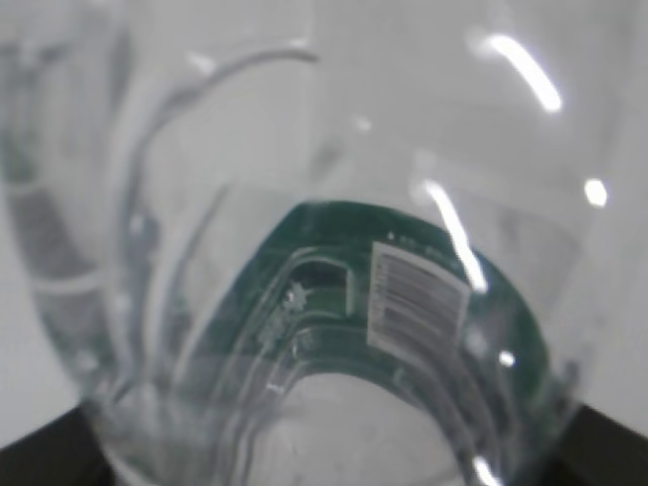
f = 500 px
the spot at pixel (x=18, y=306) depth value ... 13 in.
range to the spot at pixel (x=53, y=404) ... 14 in.
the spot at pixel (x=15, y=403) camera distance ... 13 in.
